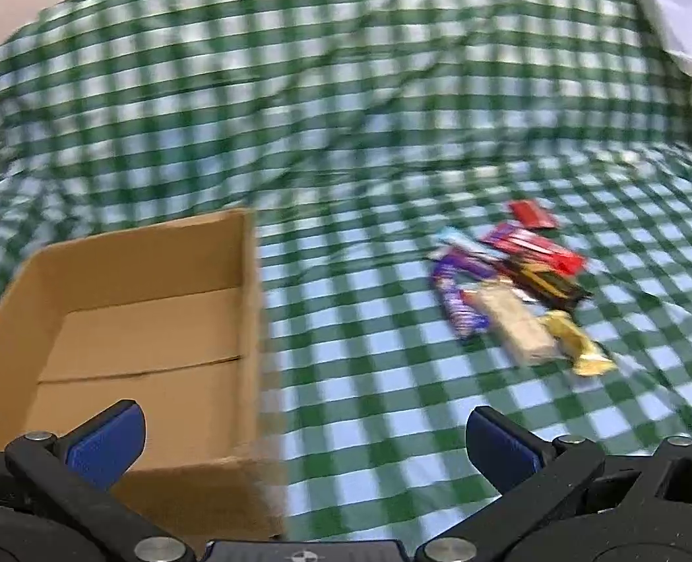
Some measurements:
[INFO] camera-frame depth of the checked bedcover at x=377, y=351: 52 centimetres
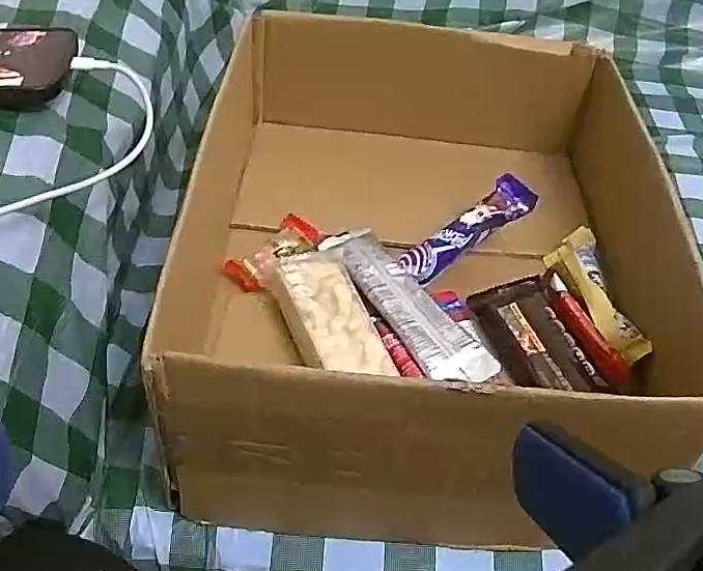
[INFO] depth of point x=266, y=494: 39 centimetres
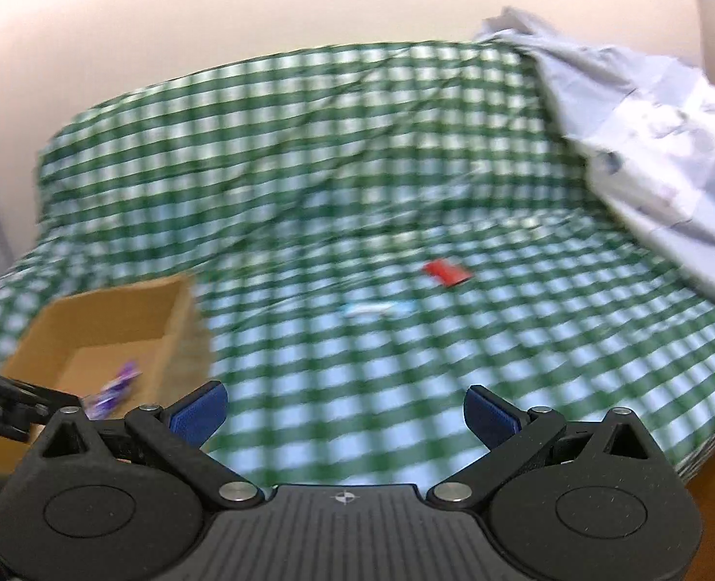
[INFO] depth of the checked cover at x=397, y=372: 47 centimetres
